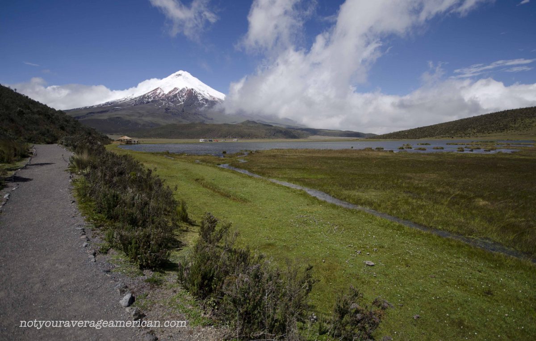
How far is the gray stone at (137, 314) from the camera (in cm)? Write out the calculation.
Opposite edges: (130, 315), (145, 315)
True size ≈ 32.9 cm
Apparent size = 145 - 130 = 15 px
Focal length ≈ 230 px
Distance = focal length * true size / apparent size = 230 * 32.9 / 15 = 504.5 cm
